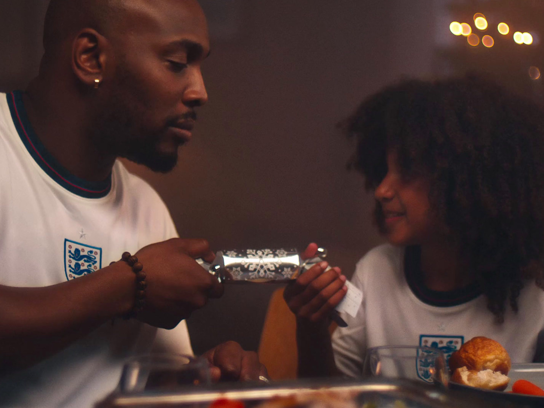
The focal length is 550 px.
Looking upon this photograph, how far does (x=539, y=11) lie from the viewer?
1548 mm

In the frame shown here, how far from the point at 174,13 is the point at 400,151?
551 mm

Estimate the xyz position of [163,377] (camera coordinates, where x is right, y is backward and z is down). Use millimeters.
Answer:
(-98, -494, 156)

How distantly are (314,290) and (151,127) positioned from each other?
0.41m

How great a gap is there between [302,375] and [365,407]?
0.74m

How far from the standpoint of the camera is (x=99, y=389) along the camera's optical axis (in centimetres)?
96

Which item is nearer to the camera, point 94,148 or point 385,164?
point 94,148

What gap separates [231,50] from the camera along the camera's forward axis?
1.32m

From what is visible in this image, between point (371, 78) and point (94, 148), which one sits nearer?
point (94, 148)

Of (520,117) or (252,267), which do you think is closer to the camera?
(252,267)

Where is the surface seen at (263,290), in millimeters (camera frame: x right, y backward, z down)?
(-21, -1334, 209)

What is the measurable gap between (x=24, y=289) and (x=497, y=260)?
0.90 m

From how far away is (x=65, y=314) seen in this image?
28.7 inches

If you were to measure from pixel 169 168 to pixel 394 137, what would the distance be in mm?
493

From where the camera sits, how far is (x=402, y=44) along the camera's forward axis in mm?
1431

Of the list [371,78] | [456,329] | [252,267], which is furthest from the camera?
[371,78]

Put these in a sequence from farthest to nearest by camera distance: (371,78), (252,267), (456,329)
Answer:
1. (371,78)
2. (456,329)
3. (252,267)

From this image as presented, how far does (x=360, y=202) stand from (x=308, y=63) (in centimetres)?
37

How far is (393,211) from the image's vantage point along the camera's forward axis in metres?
1.19

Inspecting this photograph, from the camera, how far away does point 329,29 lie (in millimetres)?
1374

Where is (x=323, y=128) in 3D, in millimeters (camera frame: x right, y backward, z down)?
(126, -1372, -187)

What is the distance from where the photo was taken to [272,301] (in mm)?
1303

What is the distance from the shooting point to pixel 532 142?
118cm
